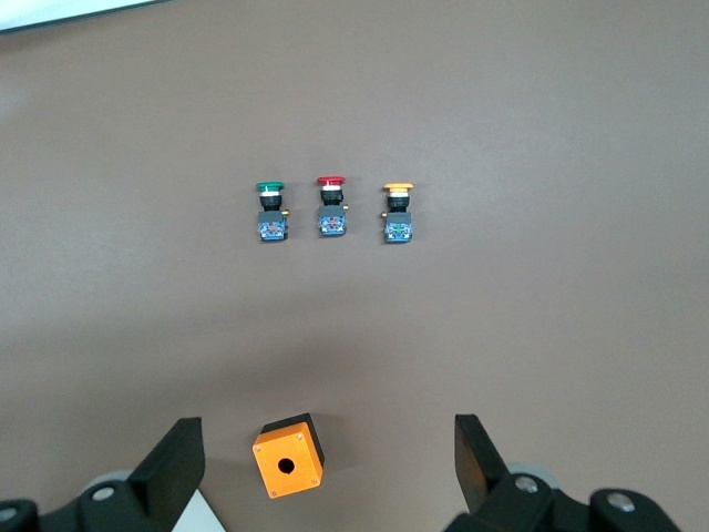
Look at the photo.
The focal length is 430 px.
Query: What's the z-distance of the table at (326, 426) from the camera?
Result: 24.4in
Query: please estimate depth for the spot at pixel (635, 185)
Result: 22.5in
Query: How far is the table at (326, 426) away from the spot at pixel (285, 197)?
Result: 13.1in
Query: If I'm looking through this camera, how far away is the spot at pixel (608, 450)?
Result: 23.9in
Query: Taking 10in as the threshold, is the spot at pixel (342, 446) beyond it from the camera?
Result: Yep
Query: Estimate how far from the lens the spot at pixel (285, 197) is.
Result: 23.3in
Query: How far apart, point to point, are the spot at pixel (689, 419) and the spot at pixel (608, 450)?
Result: 4.7in
